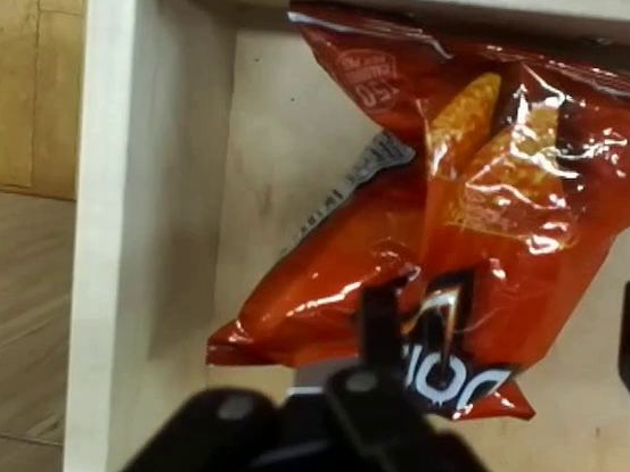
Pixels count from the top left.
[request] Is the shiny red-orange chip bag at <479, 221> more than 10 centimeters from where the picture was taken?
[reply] yes
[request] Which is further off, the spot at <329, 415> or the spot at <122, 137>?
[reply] spot at <122, 137>
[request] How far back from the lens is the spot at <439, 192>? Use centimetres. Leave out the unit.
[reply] 21
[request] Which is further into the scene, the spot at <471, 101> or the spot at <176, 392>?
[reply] spot at <176, 392>
